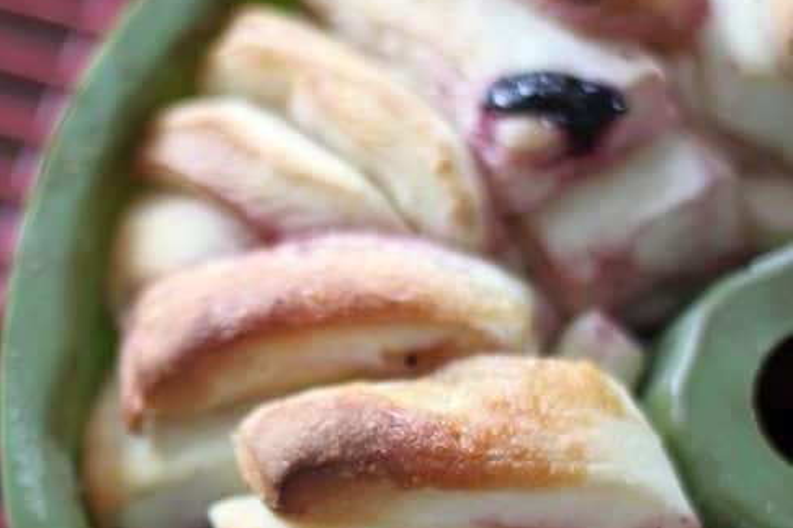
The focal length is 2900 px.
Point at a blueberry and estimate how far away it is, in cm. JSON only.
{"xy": [558, 103], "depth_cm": 37.5}
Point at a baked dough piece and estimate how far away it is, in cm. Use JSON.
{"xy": [447, 504], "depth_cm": 35.0}
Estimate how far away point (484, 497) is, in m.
0.350
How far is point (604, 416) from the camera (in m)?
0.357
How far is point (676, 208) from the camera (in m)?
0.381
